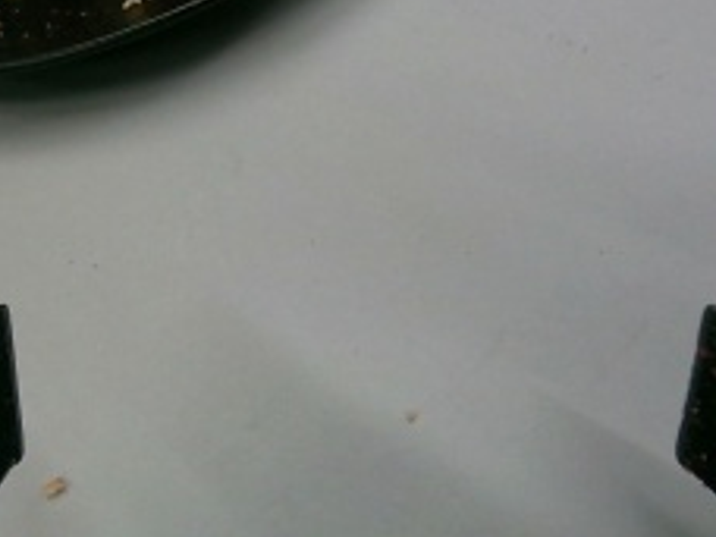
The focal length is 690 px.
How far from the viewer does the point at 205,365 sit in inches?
5.38

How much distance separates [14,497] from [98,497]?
0.018 meters

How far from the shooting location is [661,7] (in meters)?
0.182

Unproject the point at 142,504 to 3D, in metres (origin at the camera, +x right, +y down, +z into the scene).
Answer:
(-0.039, 0.043, 0.121)

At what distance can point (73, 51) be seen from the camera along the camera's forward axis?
6.58 inches

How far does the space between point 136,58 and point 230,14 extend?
32mm

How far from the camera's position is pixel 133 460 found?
4.97 inches

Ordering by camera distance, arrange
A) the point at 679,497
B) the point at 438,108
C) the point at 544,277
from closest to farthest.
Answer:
the point at 679,497 → the point at 544,277 → the point at 438,108

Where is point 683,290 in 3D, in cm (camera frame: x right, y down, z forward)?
(6.0, 0.4, 13.4)

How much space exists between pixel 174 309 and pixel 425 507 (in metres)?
0.067

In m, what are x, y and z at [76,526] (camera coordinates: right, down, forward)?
(-0.051, 0.047, 0.120)

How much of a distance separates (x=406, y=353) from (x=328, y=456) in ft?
0.082

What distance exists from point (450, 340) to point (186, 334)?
0.178 feet

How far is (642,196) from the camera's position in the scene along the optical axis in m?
0.148

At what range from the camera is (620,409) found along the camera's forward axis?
12.2 cm

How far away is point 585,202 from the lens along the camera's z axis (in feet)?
0.488

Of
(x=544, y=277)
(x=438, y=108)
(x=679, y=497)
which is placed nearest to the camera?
(x=679, y=497)

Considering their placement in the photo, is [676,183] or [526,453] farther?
[676,183]

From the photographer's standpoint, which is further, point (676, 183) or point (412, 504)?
point (676, 183)

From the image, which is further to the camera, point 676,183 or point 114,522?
point 676,183

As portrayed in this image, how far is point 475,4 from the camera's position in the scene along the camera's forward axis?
0.193m

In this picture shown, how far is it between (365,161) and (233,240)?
3.7 cm

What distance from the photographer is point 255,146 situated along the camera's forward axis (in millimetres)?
172
